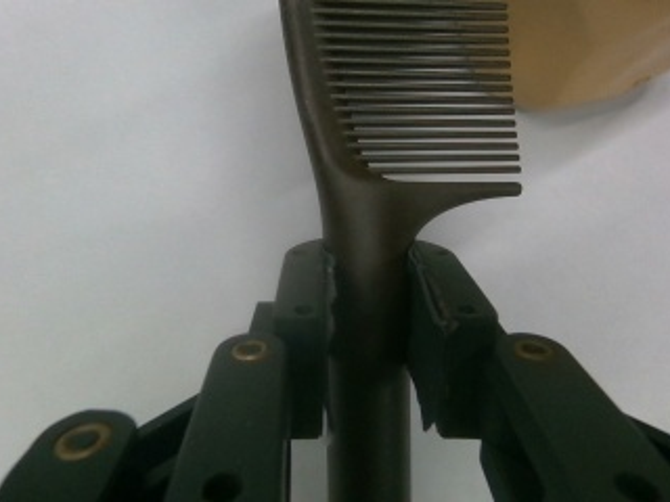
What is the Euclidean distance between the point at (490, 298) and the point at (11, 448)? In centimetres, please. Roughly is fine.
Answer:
~15 cm
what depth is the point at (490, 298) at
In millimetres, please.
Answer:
~150 mm
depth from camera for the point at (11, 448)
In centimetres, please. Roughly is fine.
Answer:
~13 cm
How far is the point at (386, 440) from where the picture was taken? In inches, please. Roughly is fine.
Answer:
~3 in
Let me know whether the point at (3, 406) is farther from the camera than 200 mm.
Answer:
No
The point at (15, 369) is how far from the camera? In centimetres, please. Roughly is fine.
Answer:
~13 cm
